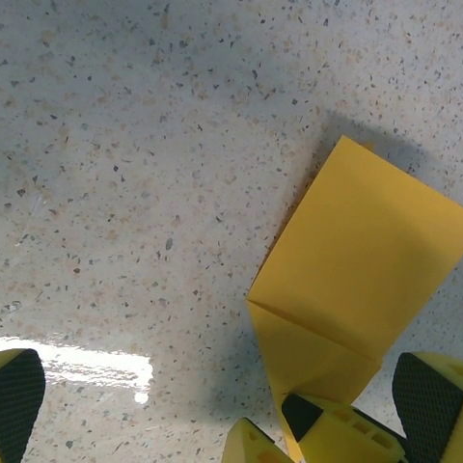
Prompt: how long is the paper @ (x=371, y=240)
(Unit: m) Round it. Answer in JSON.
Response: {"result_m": 0.15}

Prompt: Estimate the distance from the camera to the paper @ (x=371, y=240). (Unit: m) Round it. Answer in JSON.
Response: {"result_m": 0.20}

